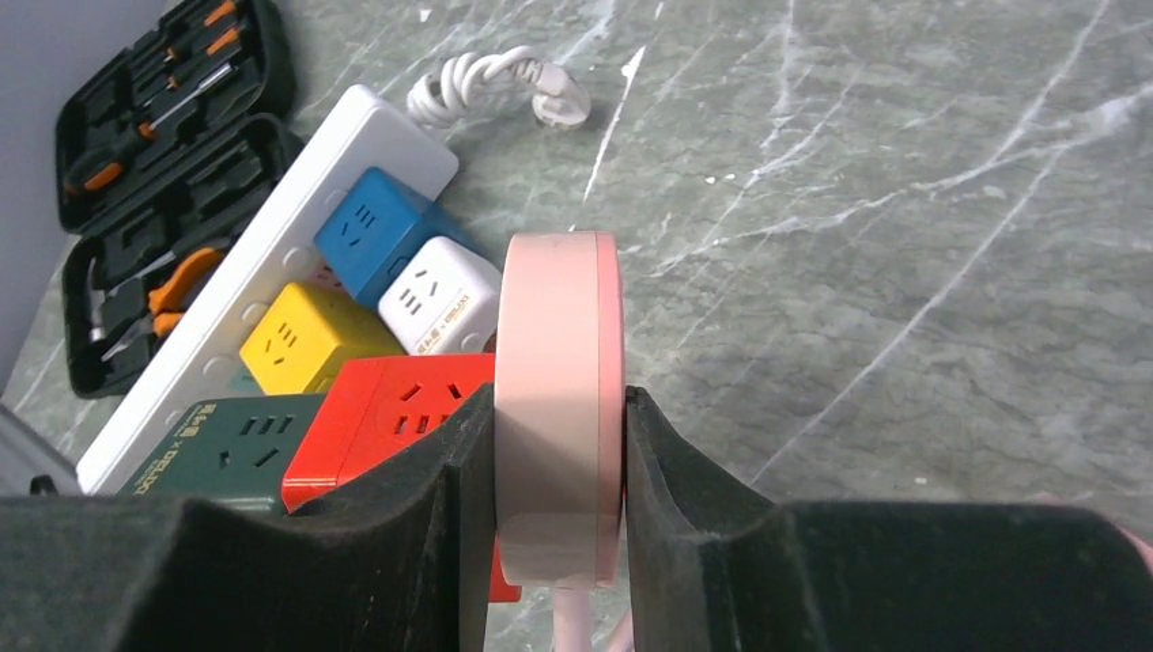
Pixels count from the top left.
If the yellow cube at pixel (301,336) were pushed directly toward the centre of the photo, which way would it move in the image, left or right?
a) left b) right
b)
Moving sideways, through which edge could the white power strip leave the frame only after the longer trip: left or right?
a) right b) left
a)
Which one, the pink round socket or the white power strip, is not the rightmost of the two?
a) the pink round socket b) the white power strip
b)
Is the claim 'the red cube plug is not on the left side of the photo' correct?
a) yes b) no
b)
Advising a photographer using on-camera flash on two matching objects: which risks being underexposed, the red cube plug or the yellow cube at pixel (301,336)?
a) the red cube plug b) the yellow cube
b)
